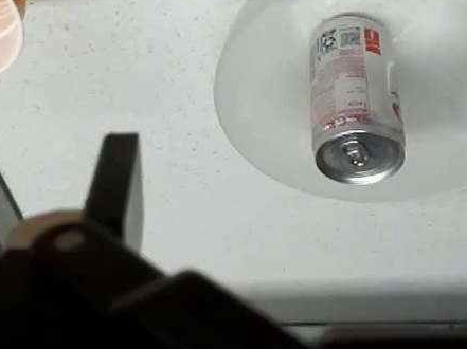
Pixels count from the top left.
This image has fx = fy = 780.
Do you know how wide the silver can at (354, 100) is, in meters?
0.052 meters
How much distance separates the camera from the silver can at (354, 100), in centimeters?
46.9 centimeters
